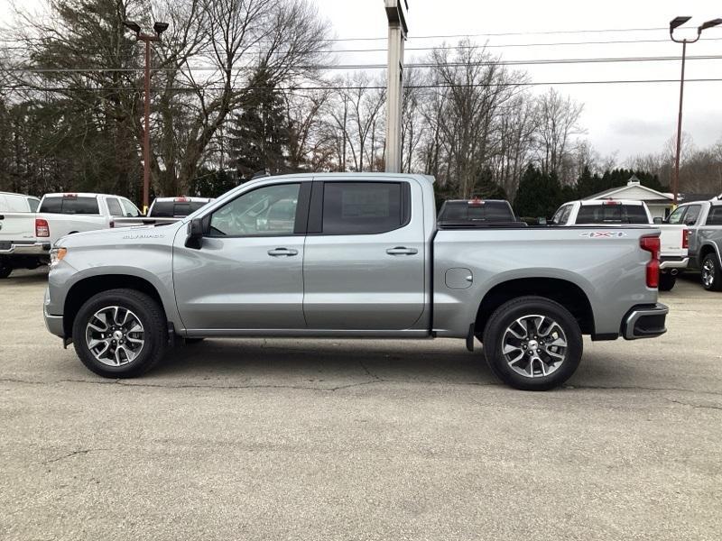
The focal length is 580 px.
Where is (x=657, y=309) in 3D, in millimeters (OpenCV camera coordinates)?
(2572, 341, 5047)

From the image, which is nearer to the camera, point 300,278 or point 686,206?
point 300,278

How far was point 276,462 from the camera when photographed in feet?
12.0

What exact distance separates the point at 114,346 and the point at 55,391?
617 millimetres

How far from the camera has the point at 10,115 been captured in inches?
1187

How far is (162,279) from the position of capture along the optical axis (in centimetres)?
535

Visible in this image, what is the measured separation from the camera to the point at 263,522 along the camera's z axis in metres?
2.93

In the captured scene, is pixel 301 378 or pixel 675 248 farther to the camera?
pixel 675 248

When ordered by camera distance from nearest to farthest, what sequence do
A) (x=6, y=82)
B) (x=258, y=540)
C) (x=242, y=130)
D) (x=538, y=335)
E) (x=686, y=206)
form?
(x=258, y=540), (x=538, y=335), (x=686, y=206), (x=6, y=82), (x=242, y=130)

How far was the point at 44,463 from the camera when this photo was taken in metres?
3.61

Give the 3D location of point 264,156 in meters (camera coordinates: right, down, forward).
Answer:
(-6.64, -7.89, 40.22)

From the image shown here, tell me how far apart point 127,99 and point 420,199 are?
29292 millimetres

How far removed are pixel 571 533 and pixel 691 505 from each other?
803mm

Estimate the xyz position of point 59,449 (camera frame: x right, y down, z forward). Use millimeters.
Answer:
(-1981, 1176, 3818)

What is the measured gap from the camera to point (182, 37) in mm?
30766

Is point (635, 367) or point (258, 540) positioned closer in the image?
point (258, 540)

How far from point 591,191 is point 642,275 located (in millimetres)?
58557

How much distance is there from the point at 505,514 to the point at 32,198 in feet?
58.3

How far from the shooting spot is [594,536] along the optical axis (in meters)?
2.81

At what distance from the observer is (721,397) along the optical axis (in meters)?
5.10

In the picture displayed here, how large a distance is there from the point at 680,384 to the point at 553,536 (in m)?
3.41

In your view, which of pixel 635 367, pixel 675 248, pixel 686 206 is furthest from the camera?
pixel 686 206

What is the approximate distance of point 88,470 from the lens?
11.5ft
